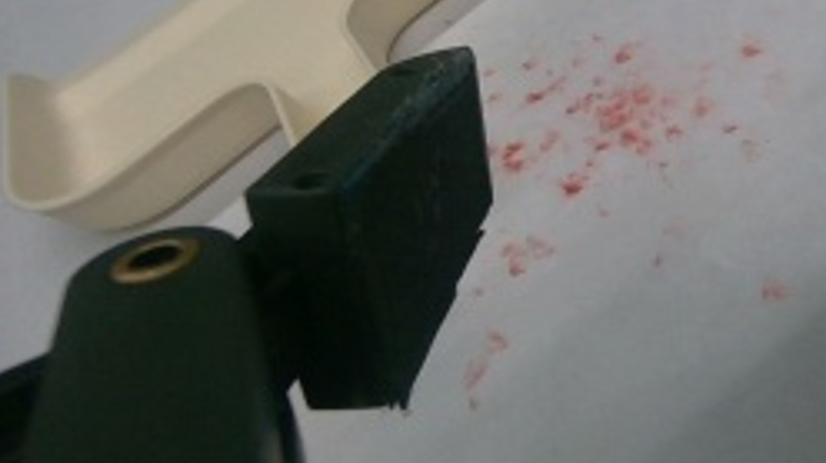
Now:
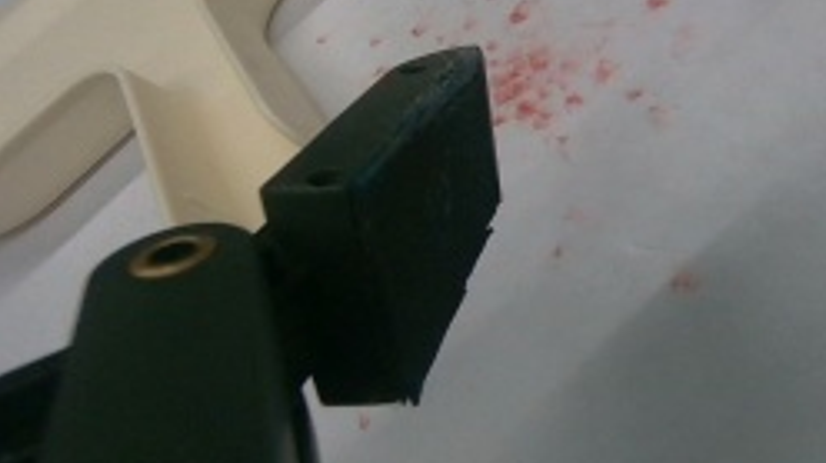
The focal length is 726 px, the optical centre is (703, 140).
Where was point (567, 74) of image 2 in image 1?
[668, 109]
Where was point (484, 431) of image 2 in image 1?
[587, 415]
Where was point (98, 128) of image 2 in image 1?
[234, 135]
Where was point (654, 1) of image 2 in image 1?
[748, 50]
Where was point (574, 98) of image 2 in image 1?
[674, 129]
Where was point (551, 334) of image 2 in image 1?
[650, 333]
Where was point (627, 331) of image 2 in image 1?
[722, 332]
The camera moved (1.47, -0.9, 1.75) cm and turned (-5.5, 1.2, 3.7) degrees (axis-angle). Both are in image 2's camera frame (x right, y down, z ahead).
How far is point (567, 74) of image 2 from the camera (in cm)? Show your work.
Match in image 1: (668, 109)
Lens distortion: small
Without the rotation = (668, 109) rotated by (5.5, -1.2, -3.7) degrees = (648, 41)
Parallax in x = 648 - 567 = 81 px
Pixels from centre = 648 - 703 = -55 px
Depth = (focal length * move right - pixels from centre * move ahead) / parallax = (726 * 1.47 - (-55) * 1.75) / 81 = (1067.22 - (-96.25)) / 81 = 1163.47 / 81 = 14.4 cm
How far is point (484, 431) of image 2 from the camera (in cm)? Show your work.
Match in image 1: (587, 415)
Lens distortion: small
Without the rotation = (587, 415) rotated by (5.5, -1.2, -3.7) degrees = (591, 346)
Parallax in x = 591 - 484 = 107 px
Pixels from centre = 591 - 703 = -112 px
Depth = (focal length * move right - pixels from centre * move ahead) / parallax = (726 * 1.47 - (-112) * 1.75) / 107 = (1067.22 - (-196)) / 107 = 1263.22 / 107 = 11.8 cm
